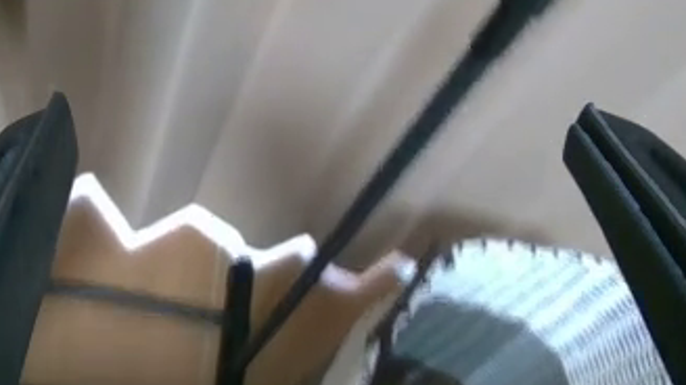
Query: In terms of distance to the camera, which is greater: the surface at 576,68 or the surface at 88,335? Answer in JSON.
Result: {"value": "surface at 88,335"}
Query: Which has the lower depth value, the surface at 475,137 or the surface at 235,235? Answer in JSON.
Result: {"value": "surface at 475,137"}
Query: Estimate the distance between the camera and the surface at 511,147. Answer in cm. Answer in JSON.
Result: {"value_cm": 88.7}
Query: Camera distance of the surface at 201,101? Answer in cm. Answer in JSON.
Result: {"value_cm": 98.4}
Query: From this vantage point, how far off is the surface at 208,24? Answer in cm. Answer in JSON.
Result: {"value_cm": 84.6}
